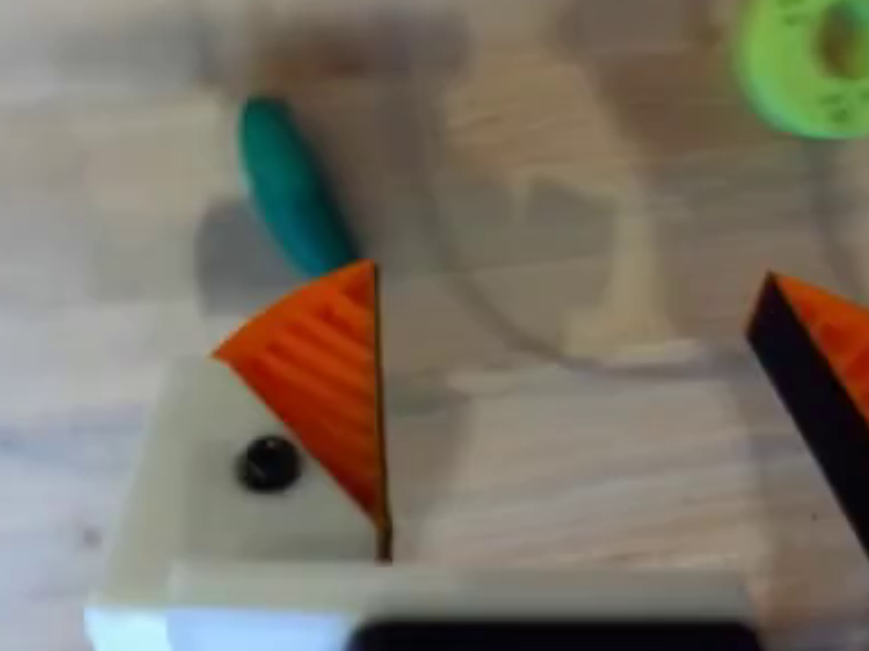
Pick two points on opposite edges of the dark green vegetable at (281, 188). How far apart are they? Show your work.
Real size ≈ 3.1 cm
Edge pixels: (253, 202), (322, 169)
Size in the image = √((322 - 253)² + (202 - 169)²) = 76 px
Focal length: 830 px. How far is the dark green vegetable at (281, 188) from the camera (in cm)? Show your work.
Depth = focal length · real size / size in the image = 830 · 3.1 / 76 = 33.9 cm
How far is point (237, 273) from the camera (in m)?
0.365
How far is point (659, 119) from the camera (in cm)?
38.3
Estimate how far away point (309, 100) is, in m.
0.358
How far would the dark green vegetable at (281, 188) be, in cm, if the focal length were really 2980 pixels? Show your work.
Depth = focal length · real size / size in the image = 2980 · 3.1 / 76 = 121.6 cm
